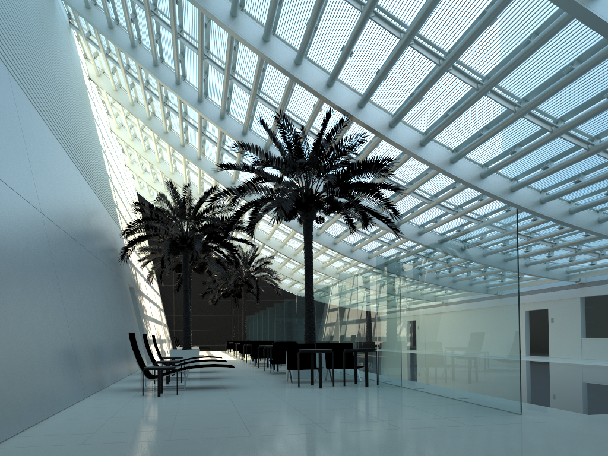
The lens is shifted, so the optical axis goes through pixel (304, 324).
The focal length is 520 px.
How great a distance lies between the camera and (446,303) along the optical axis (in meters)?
8.54

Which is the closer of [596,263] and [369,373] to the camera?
[369,373]

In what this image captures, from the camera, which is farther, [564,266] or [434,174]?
[564,266]

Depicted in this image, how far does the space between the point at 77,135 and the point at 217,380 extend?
9.08m

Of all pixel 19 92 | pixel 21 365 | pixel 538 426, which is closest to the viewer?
pixel 538 426

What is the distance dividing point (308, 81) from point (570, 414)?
10282 millimetres

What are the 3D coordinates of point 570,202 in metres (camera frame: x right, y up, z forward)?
(7.58, 3.48, 14.73)

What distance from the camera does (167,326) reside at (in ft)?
135

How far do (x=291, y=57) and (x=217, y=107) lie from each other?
6428 mm

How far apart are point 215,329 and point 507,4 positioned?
3653 centimetres

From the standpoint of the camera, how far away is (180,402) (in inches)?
327

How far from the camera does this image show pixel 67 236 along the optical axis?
34.9 ft

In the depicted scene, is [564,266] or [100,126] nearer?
[564,266]

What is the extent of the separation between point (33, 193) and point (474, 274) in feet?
23.9

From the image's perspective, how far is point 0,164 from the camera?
7.20 metres

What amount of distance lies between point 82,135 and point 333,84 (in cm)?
870

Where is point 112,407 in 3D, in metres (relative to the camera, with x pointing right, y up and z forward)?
(-2.88, -1.24, 7.79)

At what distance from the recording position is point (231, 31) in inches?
508

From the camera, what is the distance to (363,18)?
10464 millimetres

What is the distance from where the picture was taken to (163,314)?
1573 inches

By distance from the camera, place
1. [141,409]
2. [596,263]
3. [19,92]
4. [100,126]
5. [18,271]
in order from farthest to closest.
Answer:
[100,126], [596,263], [19,92], [141,409], [18,271]

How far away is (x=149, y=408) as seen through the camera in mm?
7611

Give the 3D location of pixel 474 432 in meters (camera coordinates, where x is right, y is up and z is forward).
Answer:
(1.79, -1.13, 5.43)
